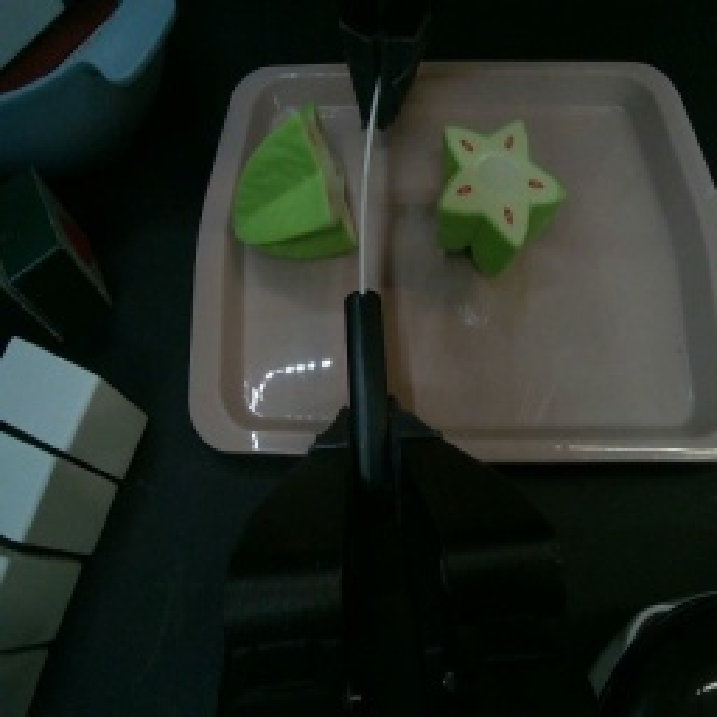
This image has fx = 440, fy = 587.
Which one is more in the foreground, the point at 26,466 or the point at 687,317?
The point at 26,466.
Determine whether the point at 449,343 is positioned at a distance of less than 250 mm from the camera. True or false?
True.
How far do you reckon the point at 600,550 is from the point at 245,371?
143 mm.
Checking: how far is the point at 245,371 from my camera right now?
179 mm.
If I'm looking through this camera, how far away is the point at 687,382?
168 mm.
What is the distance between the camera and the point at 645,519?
158 mm.
